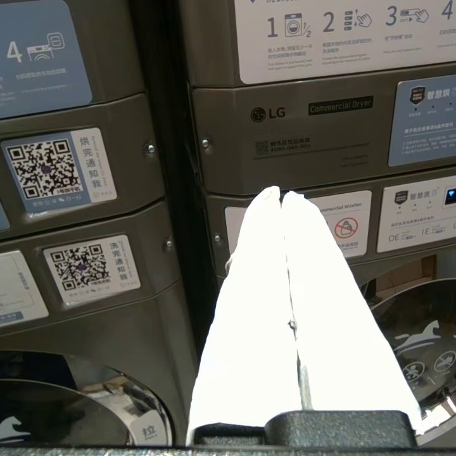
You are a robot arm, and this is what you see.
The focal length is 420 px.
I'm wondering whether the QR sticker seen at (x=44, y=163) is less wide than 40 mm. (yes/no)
no
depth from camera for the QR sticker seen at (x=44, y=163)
Around 43.7 cm.
